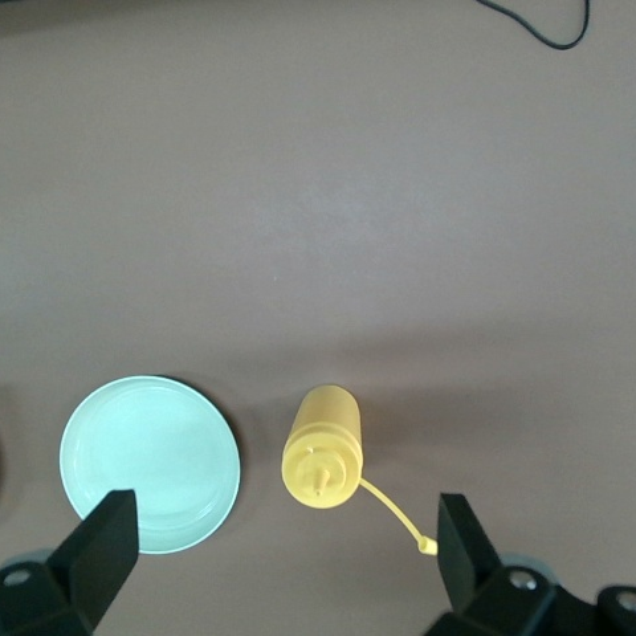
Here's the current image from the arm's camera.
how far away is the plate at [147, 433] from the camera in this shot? 22.1 in
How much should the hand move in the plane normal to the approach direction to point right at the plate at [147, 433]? 7.2 in to the left / 4.4 in down
